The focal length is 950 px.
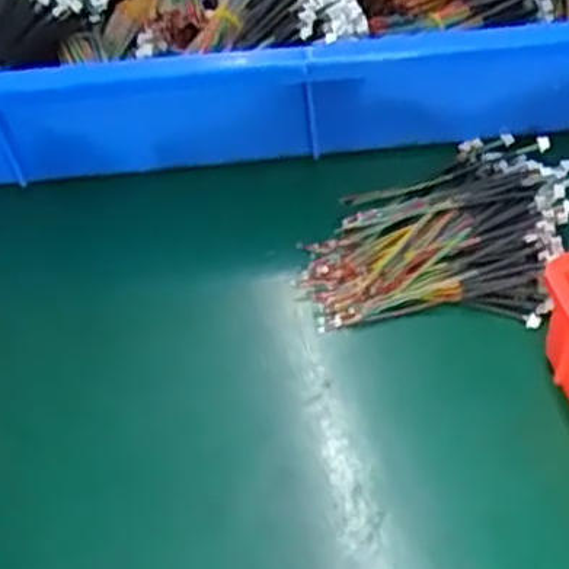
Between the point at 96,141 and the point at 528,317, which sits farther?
the point at 96,141

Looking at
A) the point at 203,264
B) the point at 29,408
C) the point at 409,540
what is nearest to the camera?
the point at 409,540

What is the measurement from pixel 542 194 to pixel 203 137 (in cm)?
17.8

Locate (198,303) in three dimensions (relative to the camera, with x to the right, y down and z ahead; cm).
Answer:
(-4.1, 0.9, 46.5)

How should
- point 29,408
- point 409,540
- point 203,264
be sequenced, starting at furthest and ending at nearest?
point 203,264 > point 29,408 > point 409,540

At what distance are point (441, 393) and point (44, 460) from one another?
17.1 centimetres

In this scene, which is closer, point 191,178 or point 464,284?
point 464,284

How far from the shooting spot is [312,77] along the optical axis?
0.462 meters

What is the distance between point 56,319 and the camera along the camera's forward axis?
45.5 cm

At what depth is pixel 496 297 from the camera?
447mm

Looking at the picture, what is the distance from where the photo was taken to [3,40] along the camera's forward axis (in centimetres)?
53.9

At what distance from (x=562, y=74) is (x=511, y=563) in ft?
0.828

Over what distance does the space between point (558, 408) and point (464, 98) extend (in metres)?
0.175

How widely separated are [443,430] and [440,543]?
5.2 centimetres

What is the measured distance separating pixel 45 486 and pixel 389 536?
140 millimetres

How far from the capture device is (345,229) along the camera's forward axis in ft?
1.575

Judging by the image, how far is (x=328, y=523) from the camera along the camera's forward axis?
0.389m

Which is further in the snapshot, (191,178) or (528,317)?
(191,178)

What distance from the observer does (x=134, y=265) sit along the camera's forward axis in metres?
0.479

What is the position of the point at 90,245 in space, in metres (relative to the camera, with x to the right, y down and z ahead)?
(-0.095, -0.020, 0.485)

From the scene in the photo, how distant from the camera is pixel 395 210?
1.580ft

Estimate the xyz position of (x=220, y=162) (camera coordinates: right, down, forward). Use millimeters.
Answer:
(-34, -67, 522)

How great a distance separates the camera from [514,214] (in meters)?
0.464
